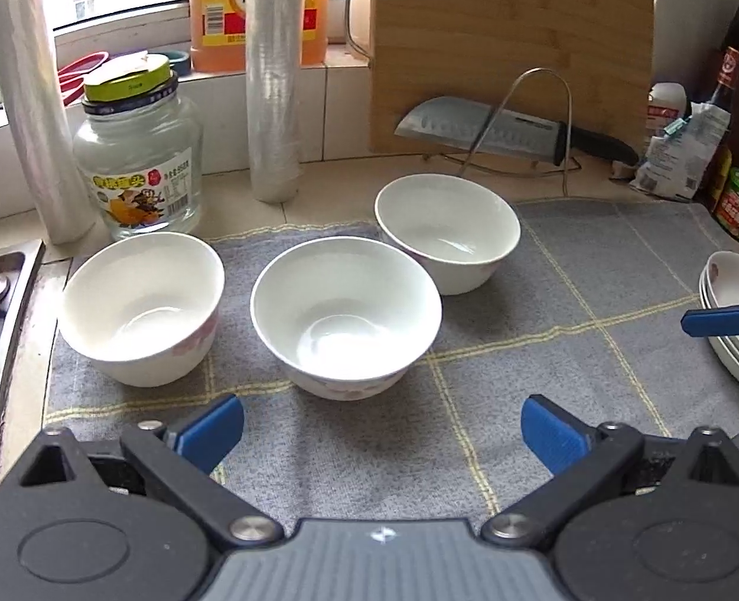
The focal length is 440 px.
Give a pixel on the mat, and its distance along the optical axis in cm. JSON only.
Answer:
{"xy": [536, 311], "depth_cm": 33.2}

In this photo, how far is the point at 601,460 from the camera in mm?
76

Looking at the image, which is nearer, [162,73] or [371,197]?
[162,73]

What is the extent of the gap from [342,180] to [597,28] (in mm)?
333

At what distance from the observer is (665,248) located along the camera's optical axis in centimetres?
42.0

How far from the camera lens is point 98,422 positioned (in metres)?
0.23

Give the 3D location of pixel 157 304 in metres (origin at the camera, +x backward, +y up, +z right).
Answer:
(-0.290, -0.003, -0.152)

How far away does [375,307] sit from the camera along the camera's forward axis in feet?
0.97

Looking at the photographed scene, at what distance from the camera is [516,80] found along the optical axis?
345 millimetres

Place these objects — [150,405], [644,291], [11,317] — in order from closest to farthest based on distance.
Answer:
1. [150,405]
2. [11,317]
3. [644,291]

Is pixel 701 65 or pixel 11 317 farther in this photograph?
pixel 701 65

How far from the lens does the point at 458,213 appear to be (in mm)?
361

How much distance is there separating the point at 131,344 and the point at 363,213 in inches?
9.25

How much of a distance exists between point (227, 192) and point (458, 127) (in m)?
0.23

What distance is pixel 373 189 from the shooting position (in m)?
0.43

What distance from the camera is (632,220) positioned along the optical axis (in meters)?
0.45

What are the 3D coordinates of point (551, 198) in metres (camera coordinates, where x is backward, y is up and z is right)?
(-0.433, 0.108, 0.194)

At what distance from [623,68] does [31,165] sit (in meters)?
0.61
